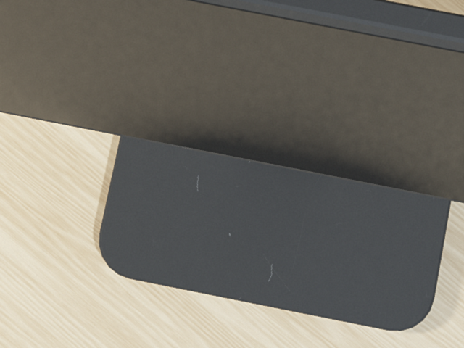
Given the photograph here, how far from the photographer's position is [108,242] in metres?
0.66

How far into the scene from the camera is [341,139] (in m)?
0.47

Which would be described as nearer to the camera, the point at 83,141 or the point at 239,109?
the point at 239,109

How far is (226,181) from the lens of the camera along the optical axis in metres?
0.66

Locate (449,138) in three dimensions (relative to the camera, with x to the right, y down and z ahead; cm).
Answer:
(8.9, -1.4, 41.6)

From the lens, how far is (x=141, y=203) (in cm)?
66.3

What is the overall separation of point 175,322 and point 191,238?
5.5 cm

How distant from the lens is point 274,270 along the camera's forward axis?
25.87 inches

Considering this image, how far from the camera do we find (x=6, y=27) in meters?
0.37

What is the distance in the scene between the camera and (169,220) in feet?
2.17

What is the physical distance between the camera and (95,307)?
2.180ft

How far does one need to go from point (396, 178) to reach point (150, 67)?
20.3 centimetres

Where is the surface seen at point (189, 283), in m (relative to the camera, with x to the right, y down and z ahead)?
(-0.027, 0.070, 0.656)

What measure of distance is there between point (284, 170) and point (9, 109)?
7.27 inches

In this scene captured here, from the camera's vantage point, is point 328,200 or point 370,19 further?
point 328,200

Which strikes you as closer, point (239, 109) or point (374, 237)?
point (239, 109)

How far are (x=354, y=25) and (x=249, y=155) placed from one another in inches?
11.45
